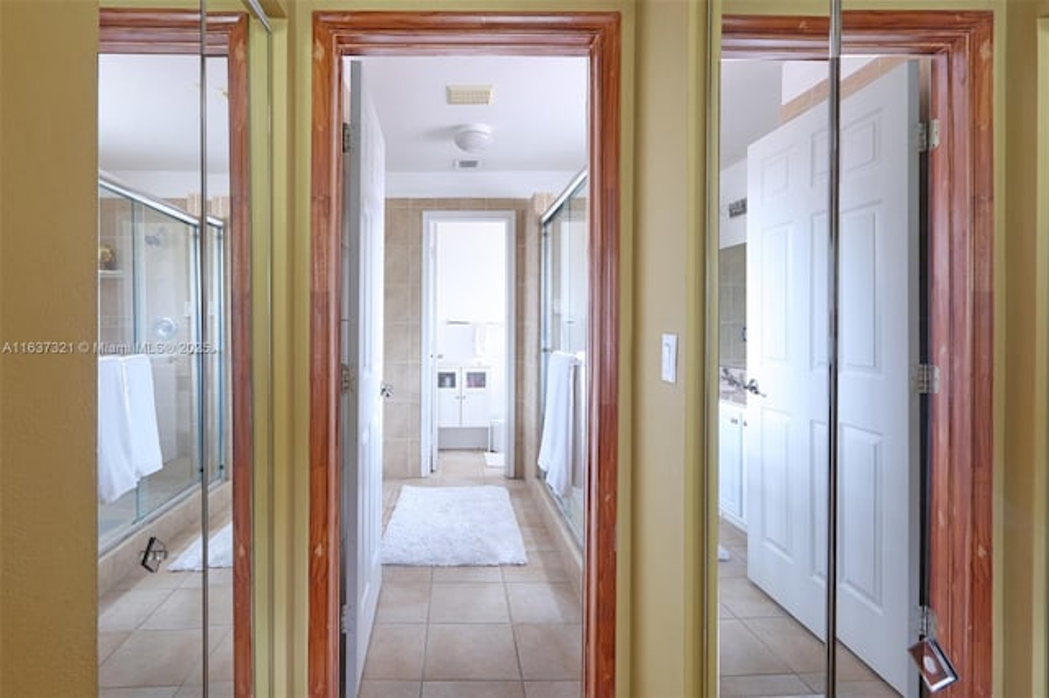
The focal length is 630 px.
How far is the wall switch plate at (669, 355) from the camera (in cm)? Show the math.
Edge pixels: (669, 333), (669, 383)
Actual size ≈ 12.0 cm
Size in pixels = 383 − 333 = 50 px
Depth = focal length × actual size / size in pixels = 630 × 12.0 / 50 = 151.2 cm
